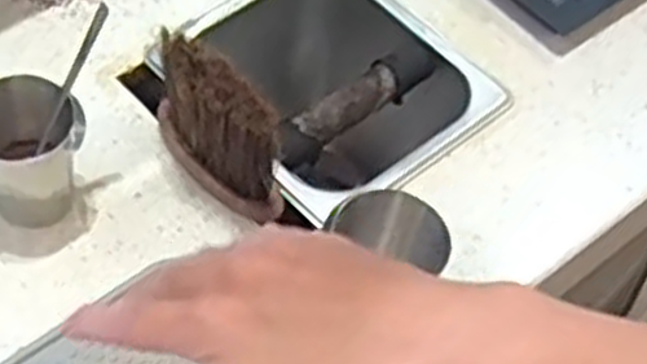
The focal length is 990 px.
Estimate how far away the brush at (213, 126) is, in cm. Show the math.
Opposite edges: (163, 30), (275, 219)
Real size across the view ~ 11.9 cm
Size in pixels = sqrt((275 - 163)**2 + (219 - 30)**2) = 220 px
Depth = focal length * real size / size in pixels = 990 * 11.9 / 220 = 53.5 cm
